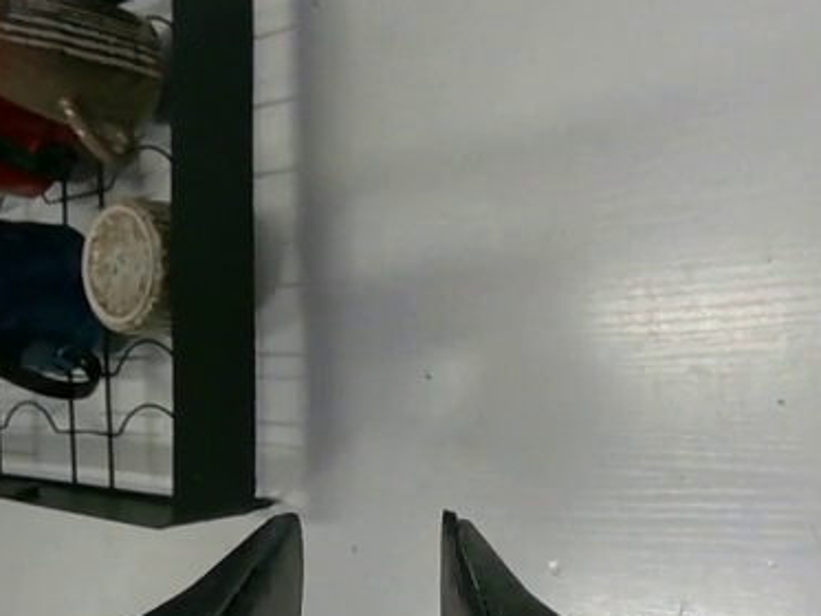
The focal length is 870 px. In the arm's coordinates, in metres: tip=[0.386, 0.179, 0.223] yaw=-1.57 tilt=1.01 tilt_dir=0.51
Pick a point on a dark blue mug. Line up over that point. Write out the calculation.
Dark blue mug: at (1, 309)
Where the gripper would land: (743, 463)
Offset right in the picture ≈ -0.343 m
Offset up in the picture ≈ 0.071 m
Picture right, in the arm's axes = (cos(yaw), sin(yaw)) = (cos(-1.57), sin(-1.57)) = (0.001, -1.000)
Picture up, in the arm's axes = (-sin(yaw), cos(yaw)) = (1.000, 0.001)
Move = offset right × picture right + offset up × picture up = -0.343 × (0.001, -1.000) + 0.071 × (1.000, 0.001) = (0.071, 0.343) m
New position = tip + move = (0.386, 0.179) + (0.071, 0.343) = (0.457, 0.522) m
Length of the move = √(0.071² + 0.343²) = 0.350 m
Lined up to begin with (within 0.02 m)? 0.350 ≥ 0.02, so no
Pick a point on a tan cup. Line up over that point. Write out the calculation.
Tan cup: at (75, 60)
Where the gripper would land: (743, 463)
Offset right in the picture ≈ -0.291 m
Offset up in the picture ≈ 0.189 m
Picture right, in the arm's axes = (cos(yaw), sin(yaw)) = (cos(-1.57), sin(-1.57)) = (0.001, -1.000)
Picture up, in the arm's axes = (-sin(yaw), cos(yaw)) = (1.000, 0.001)
Move = offset right × picture right + offset up × picture up = -0.291 × (0.001, -1.000) + 0.189 × (1.000, 0.001) = (0.189, 0.291) m
New position = tip + move = (0.386, 0.179) + (0.189, 0.291) = (0.575, 0.470) m
Length of the move = √(0.189² + 0.291²) = 0.347 m
Lined up to begin with (within 0.02 m)? 0.347 ≥ 0.02, so no
